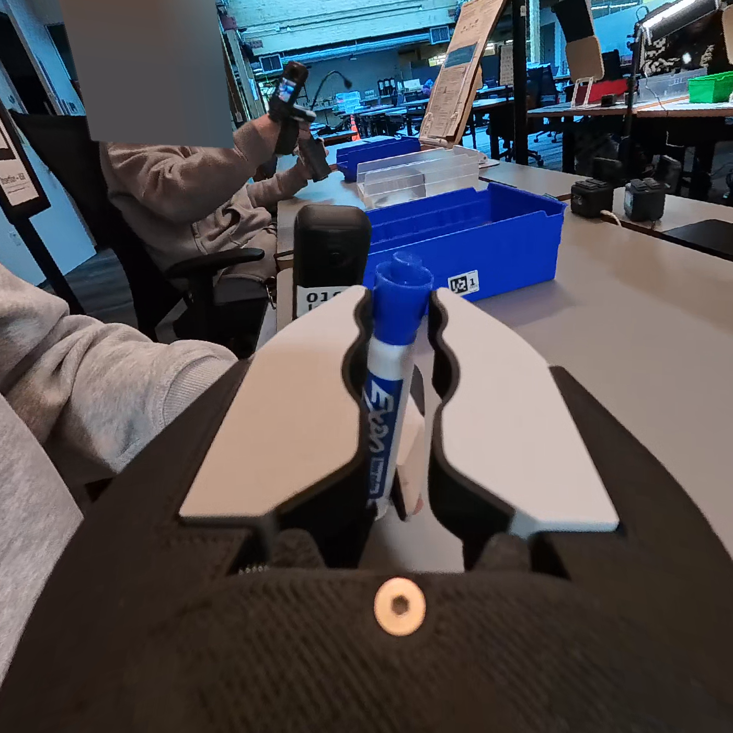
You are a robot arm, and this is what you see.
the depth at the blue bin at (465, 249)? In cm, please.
Maybe 48.1 cm.
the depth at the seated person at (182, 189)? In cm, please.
Maybe 95.2 cm.
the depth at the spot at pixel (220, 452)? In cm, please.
Maybe 7.9 cm.
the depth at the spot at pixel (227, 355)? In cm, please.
Maybe 36.6 cm.
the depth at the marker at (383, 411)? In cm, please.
Maybe 15.5 cm.
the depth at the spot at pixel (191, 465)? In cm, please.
Maybe 7.7 cm.
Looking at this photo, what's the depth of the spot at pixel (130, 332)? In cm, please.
Approximately 40.9 cm.
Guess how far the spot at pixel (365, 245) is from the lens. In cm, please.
The spot at pixel (365, 245) sits about 24.9 cm away.
